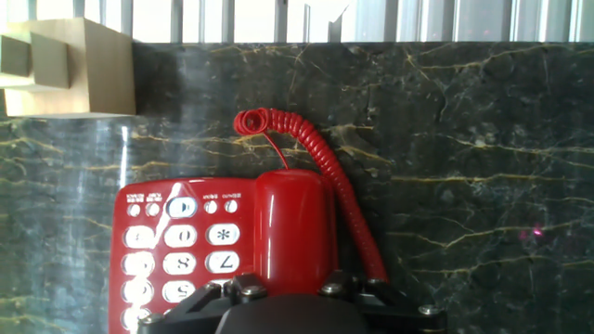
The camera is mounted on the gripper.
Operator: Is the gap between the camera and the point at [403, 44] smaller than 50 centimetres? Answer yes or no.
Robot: yes
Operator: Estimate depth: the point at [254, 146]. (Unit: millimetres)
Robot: 316 millimetres
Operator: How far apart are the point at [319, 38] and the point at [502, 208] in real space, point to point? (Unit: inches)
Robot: 7.0 inches
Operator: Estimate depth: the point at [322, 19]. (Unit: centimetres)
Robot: 30.5 centimetres
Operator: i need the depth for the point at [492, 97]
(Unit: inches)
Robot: 11.6 inches
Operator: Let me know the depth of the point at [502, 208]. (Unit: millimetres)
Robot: 298 millimetres
